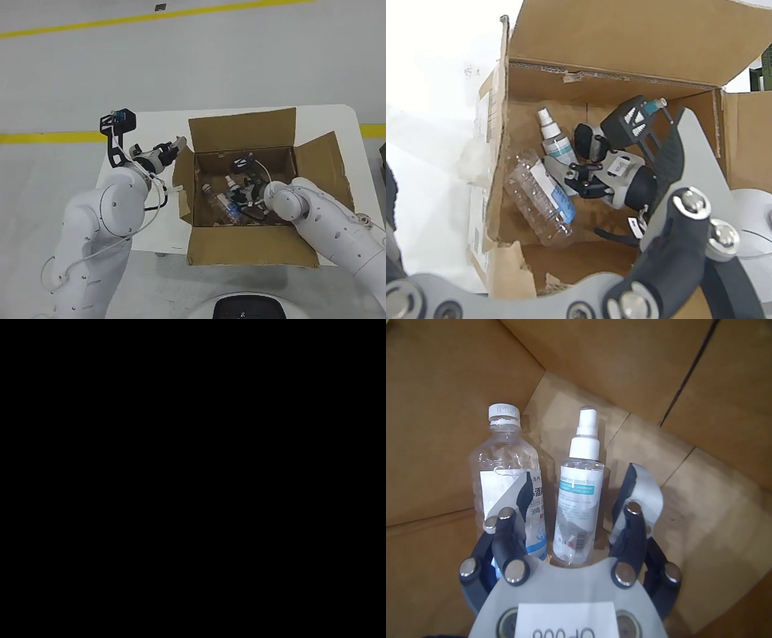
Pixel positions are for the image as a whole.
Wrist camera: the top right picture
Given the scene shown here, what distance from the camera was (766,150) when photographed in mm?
432

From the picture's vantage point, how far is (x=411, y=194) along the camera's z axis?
1.354 feet

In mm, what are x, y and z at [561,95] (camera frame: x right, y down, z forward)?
(-24, -92, 458)

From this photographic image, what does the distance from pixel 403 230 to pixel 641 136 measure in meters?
0.332

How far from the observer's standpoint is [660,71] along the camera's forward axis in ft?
1.269

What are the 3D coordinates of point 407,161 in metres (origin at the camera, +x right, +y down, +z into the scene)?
(-0.236, 0.008, 0.409)

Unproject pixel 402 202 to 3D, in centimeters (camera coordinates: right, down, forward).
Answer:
(-23.8, 6.2, 40.7)

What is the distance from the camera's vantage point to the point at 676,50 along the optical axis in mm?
350

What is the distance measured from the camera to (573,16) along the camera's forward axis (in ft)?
0.891

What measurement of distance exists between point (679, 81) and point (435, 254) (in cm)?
40.1

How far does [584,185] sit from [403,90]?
0.932 ft

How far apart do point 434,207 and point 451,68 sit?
20.3 centimetres

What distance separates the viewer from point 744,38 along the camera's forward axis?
0.348 metres

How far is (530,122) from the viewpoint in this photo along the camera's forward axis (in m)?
0.473

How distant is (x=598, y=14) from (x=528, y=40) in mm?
71

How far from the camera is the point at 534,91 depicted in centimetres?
42.4

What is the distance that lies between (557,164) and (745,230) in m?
0.219

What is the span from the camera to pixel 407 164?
0.408m
